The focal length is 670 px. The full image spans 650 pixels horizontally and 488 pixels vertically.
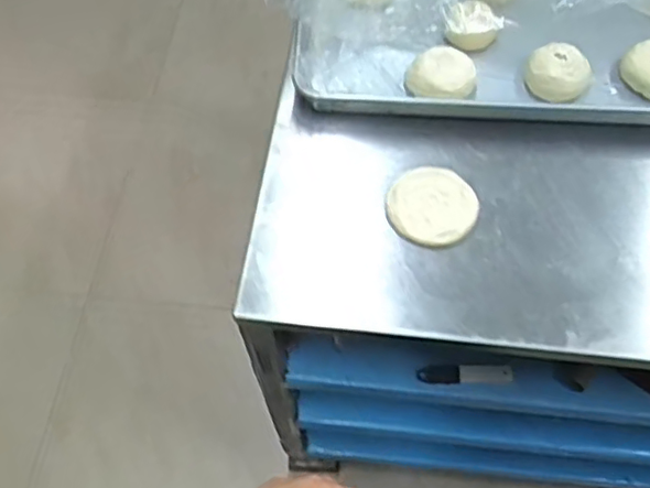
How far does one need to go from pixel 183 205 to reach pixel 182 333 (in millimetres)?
439

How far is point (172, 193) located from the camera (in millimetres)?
1847

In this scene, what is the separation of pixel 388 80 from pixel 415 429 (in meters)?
0.572

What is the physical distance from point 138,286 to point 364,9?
3.636ft

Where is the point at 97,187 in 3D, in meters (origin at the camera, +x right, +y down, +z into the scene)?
(-0.615, -0.153, 1.879)

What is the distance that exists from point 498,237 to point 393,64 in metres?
0.288

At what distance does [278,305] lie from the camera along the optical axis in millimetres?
710

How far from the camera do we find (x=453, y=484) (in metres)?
1.465

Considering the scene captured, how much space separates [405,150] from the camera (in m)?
0.822

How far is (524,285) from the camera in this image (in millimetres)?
712

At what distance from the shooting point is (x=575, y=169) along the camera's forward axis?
2.620ft

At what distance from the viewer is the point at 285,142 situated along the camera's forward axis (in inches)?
32.48

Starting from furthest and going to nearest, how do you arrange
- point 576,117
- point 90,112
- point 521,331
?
point 90,112 → point 576,117 → point 521,331

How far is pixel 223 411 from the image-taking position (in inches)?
59.30

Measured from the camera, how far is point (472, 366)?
0.893 m

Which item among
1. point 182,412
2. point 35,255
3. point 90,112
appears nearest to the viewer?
point 182,412

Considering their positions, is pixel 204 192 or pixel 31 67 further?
pixel 31 67

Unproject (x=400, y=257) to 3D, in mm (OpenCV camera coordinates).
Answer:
(84, 15, 731)

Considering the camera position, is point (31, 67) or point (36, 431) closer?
point (36, 431)

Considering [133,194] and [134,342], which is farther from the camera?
[133,194]

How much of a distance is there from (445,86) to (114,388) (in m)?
1.084

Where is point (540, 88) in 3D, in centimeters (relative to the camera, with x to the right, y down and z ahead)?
(28.0, -20.2, 85.0)

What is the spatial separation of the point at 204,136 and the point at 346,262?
53.59 inches
